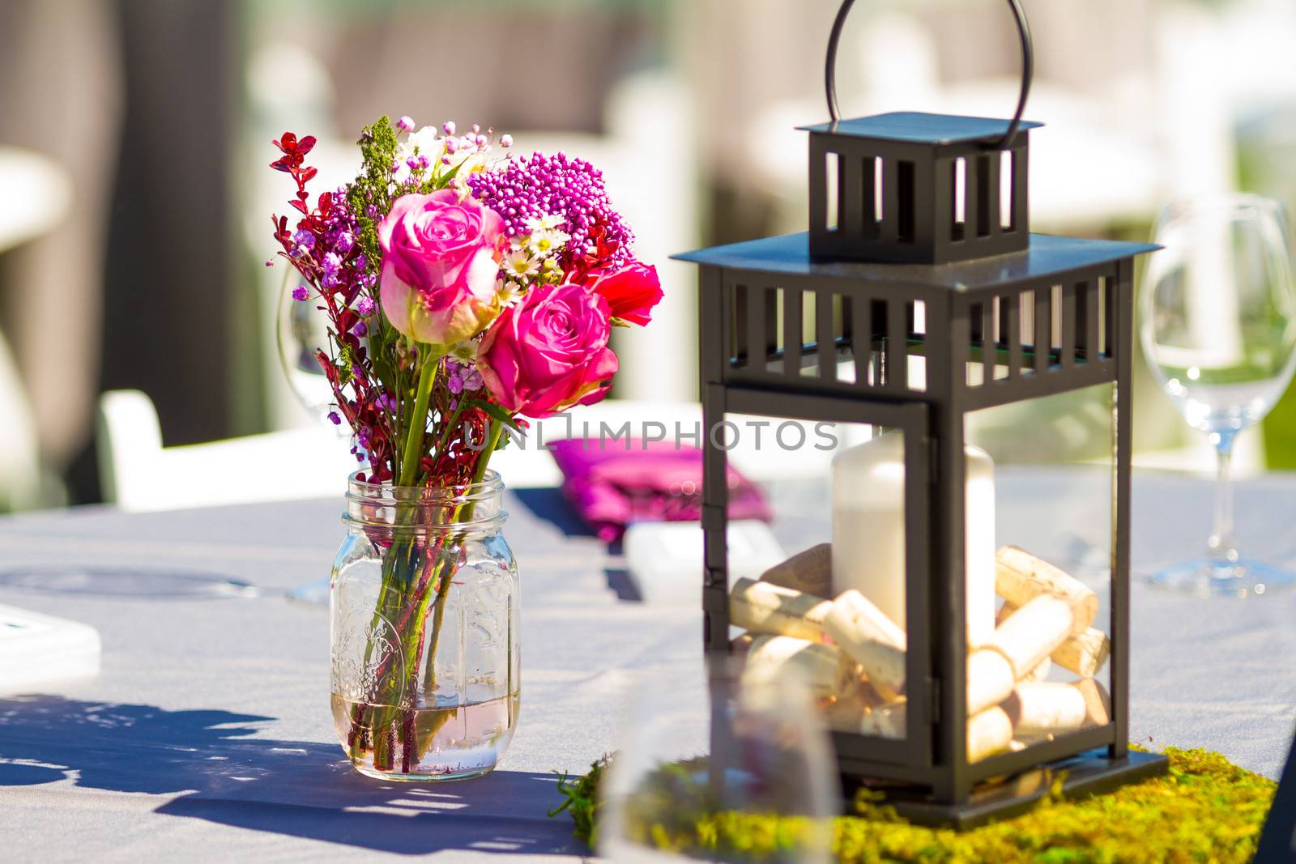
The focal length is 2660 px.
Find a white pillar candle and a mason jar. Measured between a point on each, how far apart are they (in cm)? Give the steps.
White pillar candle: pixel (887, 530), depth: about 101.8 cm
Mason jar: pixel (425, 630), depth: about 111.3 cm
Offset across the image: about 19.0 cm
Depth offset = 111.3 - 101.8 = 9.5 cm
Distance = sqrt(offset across the image^2 + depth offset^2) = sqrt(19.0^2 + 9.5^2) = 21.2 cm
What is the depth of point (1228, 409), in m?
1.48
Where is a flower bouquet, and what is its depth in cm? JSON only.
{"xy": [440, 402], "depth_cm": 110.7}
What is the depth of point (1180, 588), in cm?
147.8
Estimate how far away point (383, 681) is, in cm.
111.0
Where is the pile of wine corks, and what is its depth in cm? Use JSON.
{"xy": [878, 649], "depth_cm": 101.7}
